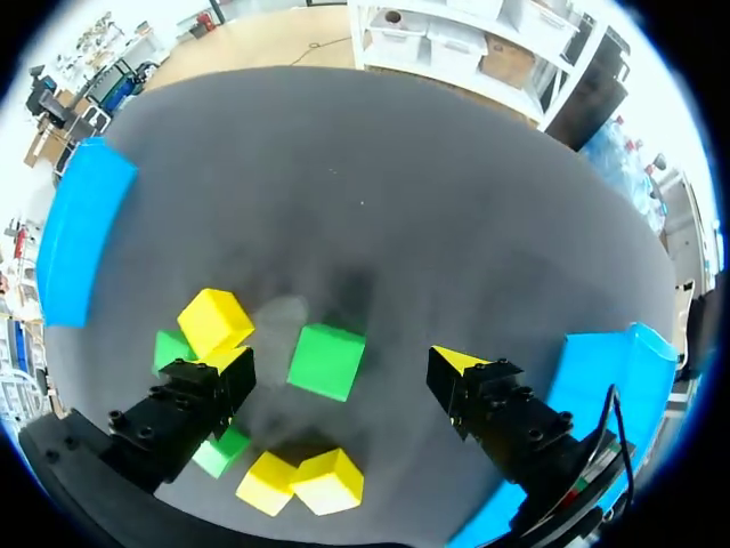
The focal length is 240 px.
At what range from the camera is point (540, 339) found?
0.12 metres

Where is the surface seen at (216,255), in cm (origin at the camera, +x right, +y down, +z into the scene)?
(-9.5, -0.8, 15.1)

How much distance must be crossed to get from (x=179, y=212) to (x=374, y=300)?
0.17 m

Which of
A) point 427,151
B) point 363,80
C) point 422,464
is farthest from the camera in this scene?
point 363,80

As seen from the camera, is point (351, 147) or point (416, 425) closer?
point (416, 425)

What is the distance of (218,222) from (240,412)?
0.14m

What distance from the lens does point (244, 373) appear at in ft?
0.30

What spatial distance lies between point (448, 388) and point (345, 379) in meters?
0.04

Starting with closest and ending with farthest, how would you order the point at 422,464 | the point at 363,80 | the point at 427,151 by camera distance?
the point at 422,464 → the point at 427,151 → the point at 363,80

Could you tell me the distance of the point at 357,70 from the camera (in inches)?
7.02

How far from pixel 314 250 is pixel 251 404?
10.9 cm

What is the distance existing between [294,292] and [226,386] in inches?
2.91

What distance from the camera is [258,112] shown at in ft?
0.58

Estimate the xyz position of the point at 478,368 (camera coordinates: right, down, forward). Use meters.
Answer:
(0.050, 0.039, 0.078)

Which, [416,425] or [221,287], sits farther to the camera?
[221,287]

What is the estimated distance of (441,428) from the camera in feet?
0.37

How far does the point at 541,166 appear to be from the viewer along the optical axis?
0.14 meters

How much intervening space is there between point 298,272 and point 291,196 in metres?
0.05

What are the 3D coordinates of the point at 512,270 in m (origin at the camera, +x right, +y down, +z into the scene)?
(0.102, 0.002, 0.128)

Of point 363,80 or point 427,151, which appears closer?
point 427,151

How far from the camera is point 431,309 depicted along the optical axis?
13.0cm

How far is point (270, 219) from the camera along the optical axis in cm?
15.2

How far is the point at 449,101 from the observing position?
160mm
